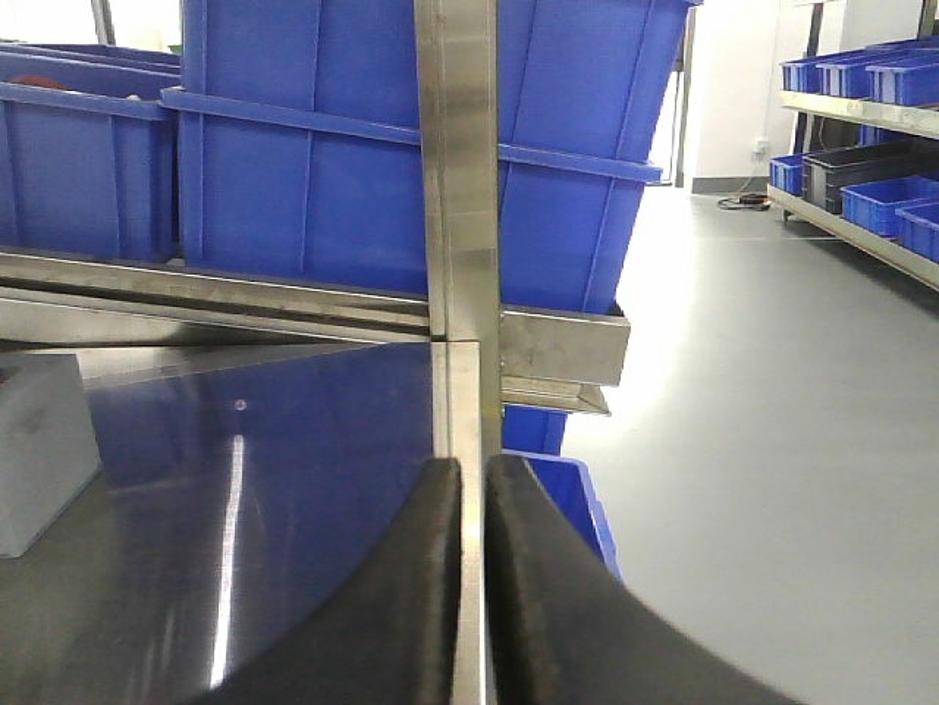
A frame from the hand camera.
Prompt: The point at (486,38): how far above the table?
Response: Around 25.3 cm.

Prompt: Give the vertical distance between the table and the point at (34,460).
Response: Around 3.8 cm.

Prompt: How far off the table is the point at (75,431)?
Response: Around 3.5 cm.

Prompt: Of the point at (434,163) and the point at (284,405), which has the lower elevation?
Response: The point at (284,405).

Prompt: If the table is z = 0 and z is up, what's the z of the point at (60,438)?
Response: Around 3.8 cm.

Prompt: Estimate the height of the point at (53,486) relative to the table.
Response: Around 1.7 cm.

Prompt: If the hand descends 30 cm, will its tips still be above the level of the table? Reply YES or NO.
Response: NO.

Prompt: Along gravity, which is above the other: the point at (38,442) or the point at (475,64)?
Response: The point at (475,64).

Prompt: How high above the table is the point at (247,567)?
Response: Around 0.0 cm.

